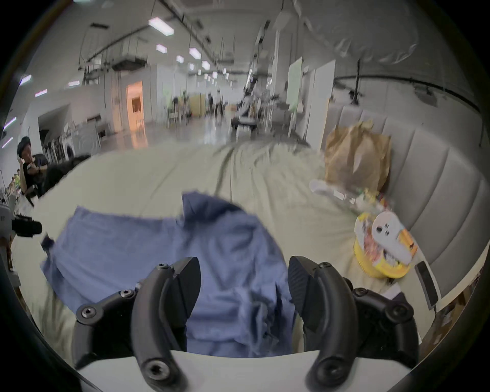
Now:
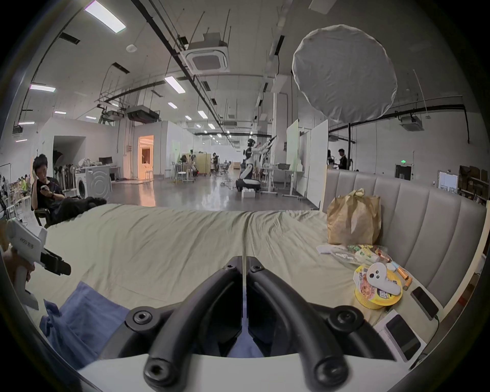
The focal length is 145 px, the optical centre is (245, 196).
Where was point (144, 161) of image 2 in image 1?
[135, 110]
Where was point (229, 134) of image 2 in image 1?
[225, 73]
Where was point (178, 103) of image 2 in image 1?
[167, 44]
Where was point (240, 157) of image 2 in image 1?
[238, 98]
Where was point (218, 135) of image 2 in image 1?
[213, 75]
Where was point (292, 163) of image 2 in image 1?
[292, 103]
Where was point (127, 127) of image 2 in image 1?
[113, 79]
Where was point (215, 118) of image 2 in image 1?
[209, 57]
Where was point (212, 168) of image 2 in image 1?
[207, 109]
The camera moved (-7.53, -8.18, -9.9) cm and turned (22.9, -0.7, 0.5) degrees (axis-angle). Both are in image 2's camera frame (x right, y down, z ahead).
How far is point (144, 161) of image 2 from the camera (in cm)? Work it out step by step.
Match in image 1: (135, 110)
Lens distortion: too large to triangulate
Depth by eye ≈ 611.0 cm
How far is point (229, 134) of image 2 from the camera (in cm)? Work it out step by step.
Match in image 1: (225, 73)
Lens distortion: too large to triangulate
Depth by eye ≈ 682.6 cm
